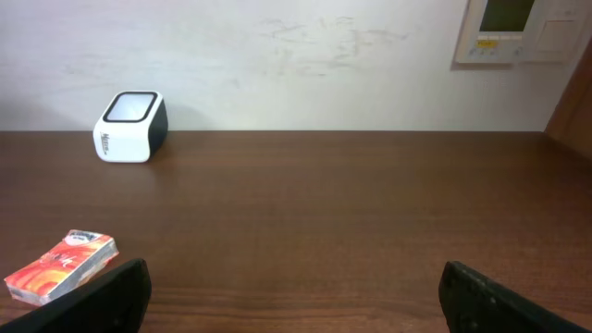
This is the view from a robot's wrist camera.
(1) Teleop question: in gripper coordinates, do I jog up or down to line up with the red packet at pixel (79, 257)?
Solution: down
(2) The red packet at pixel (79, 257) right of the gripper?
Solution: no
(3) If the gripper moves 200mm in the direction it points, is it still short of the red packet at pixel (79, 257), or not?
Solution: no
